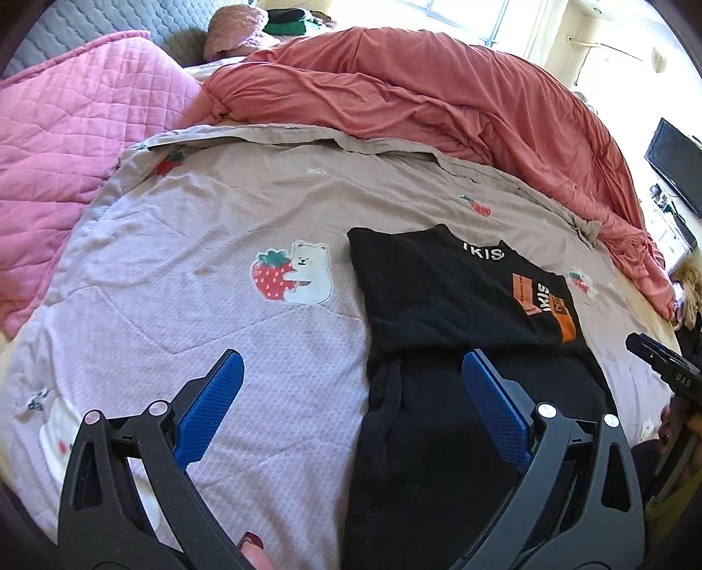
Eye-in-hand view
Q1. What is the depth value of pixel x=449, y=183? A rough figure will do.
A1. 53 centimetres.

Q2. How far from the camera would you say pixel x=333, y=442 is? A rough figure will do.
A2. 18 centimetres.

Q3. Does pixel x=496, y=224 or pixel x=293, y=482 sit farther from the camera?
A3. Pixel x=496, y=224.

